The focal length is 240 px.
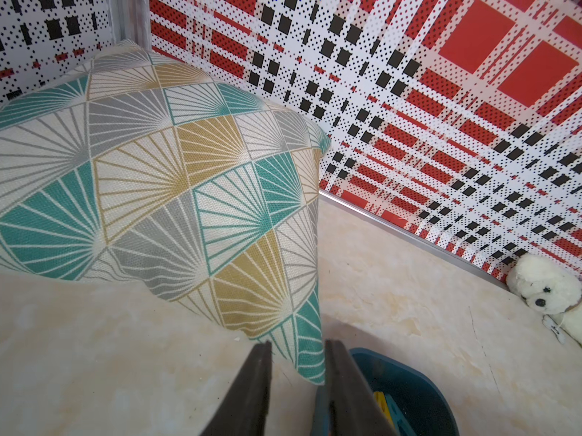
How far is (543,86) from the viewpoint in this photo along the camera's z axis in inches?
14.94

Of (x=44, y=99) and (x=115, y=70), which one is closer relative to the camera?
(x=44, y=99)

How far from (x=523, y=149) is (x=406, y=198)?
223 millimetres

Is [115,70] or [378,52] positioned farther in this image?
[378,52]

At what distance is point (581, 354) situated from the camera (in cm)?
55.6

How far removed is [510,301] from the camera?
1.905 feet

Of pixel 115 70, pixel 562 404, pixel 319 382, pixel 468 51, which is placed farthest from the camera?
pixel 562 404

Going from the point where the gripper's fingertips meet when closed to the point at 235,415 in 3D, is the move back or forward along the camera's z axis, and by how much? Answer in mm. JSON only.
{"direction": "back", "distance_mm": 35}

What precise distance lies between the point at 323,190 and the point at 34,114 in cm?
49.8

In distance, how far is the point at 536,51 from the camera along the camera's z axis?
0.354m

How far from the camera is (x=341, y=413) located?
68 mm

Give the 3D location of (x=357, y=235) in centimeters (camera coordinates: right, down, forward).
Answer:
(14.3, 3.4, 52.3)

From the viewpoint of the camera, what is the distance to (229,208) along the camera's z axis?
0.228m

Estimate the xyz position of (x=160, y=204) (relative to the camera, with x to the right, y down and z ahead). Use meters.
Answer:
(-0.109, -0.011, 0.208)

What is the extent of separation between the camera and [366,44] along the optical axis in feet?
1.310

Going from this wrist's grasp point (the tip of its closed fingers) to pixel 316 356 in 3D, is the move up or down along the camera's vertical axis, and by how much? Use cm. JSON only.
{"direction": "down", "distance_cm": 7.3}

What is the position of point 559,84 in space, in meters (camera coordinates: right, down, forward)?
(0.422, -0.197, 0.373)

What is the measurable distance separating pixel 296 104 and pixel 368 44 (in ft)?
0.525

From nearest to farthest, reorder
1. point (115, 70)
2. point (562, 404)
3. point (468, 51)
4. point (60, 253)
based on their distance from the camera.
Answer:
point (60, 253) < point (115, 70) < point (468, 51) < point (562, 404)

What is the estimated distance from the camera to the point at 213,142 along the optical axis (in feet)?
0.835

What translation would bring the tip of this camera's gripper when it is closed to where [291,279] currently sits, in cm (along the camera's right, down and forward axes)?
(-0.2, 0.5, 13.9)

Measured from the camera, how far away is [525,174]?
47.9 centimetres

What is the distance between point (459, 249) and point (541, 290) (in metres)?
0.180

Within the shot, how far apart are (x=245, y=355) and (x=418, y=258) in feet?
1.408

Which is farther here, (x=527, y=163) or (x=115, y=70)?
(x=527, y=163)

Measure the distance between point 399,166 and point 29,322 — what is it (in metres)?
0.613

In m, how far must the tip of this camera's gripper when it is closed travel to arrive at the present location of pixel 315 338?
0.154
